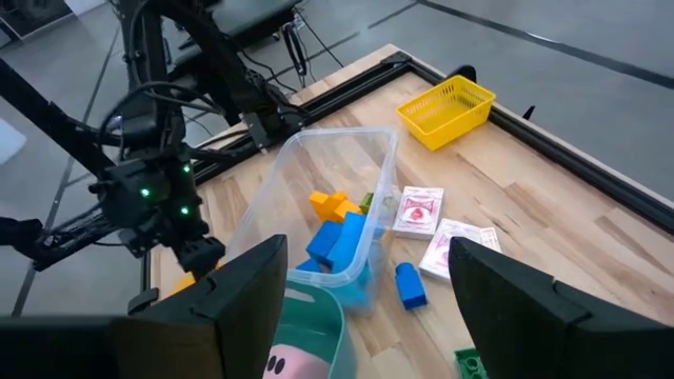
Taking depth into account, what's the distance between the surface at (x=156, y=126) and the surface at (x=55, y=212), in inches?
About 118.6 in, straight-line.
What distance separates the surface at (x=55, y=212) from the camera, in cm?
Depth: 268.9 cm.
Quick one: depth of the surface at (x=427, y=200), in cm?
Around 55.8 cm.
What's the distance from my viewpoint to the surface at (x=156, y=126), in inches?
17.6 in.
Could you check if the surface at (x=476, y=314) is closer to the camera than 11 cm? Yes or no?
yes
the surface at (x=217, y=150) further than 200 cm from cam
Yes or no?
no
